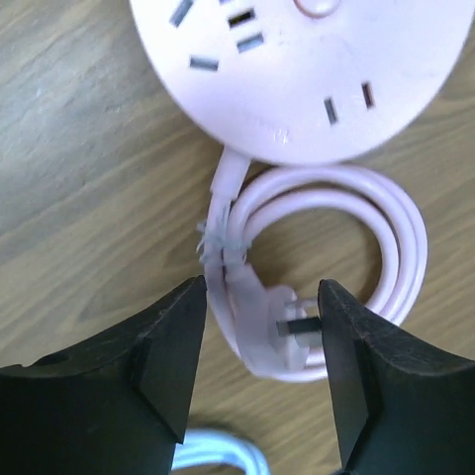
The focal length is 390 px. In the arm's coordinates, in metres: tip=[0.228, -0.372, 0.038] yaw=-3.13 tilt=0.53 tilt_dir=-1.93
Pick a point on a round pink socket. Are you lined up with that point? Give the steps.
Round pink socket: at (305, 69)
Spot straight below the gripper: (258, 277)
Offset right in the picture ≈ 0.013 m
Offset up in the picture ≈ 0.076 m
Picture right, in the arm's axes = (cos(yaw), sin(yaw)) = (cos(-3.13), sin(-3.13)) = (-1.000, -0.012)
Picture up, in the arm's axes = (-sin(yaw), cos(yaw)) = (0.012, -1.000)
Move = offset right × picture right + offset up × picture up = 0.013 × (-1.000, -0.012) + 0.076 × (0.012, -1.000) = (-0.012, -0.076) m
Goal = tip + move = (0.228, -0.372) + (-0.012, -0.076) = (0.216, -0.448) m
Distance to move = √((-0.012)² + (-0.076)²) = 0.077 m
Lined up (within 0.02 m)? 0.077 ≥ 0.02, so no
